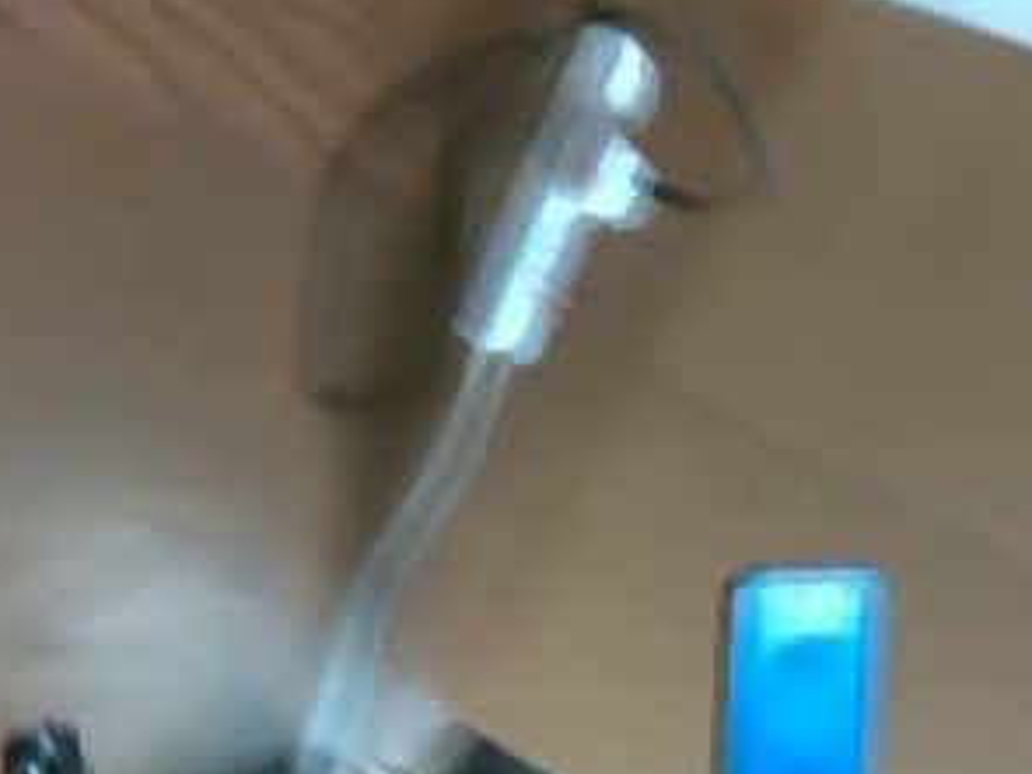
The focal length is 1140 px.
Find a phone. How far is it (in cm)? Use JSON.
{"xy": [802, 611], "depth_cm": 44.8}
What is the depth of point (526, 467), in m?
0.965
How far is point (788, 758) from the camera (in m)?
0.449
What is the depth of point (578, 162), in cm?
66.5
